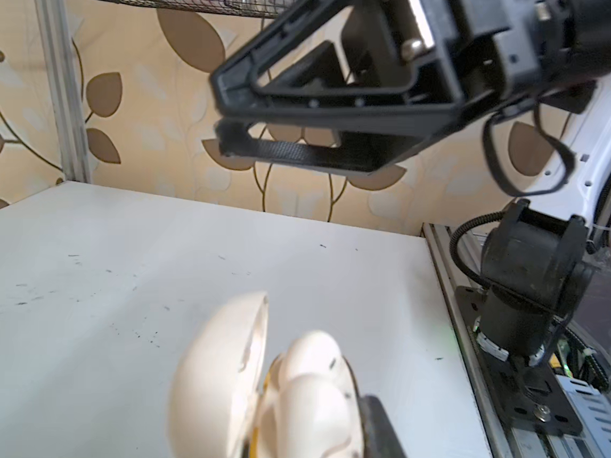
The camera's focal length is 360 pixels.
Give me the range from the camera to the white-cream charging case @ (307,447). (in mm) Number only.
64
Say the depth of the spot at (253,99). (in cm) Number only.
12.0
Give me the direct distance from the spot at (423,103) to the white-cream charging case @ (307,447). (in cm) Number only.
10.1
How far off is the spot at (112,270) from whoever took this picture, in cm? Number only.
46.9
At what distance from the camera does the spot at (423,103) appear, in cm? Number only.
11.8
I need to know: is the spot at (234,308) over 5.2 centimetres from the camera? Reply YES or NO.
YES
